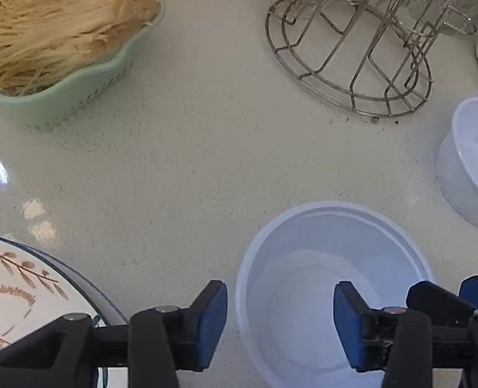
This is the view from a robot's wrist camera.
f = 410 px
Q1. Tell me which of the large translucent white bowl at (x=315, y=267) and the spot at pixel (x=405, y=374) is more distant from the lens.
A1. The large translucent white bowl at (x=315, y=267).

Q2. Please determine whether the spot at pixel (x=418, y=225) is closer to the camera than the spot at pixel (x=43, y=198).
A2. No.

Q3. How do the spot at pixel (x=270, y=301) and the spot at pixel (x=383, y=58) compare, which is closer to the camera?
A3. The spot at pixel (x=270, y=301).

